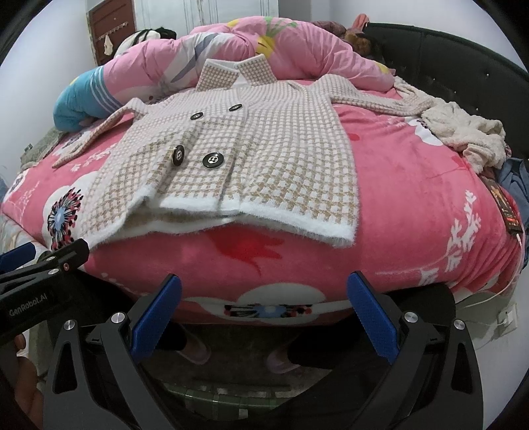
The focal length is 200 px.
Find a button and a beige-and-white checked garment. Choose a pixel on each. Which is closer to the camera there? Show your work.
Button: at (212, 160), depth ≈ 24.5 cm
Beige-and-white checked garment: at (287, 173), depth ≈ 22.1 cm
Compare the depths: 22.1 < 24.5
Closer to the camera: beige-and-white checked garment
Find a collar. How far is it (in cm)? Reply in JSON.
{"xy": [215, 75], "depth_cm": 50.8}
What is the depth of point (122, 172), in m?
0.240
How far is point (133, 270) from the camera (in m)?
0.230
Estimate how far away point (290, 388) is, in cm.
45.3
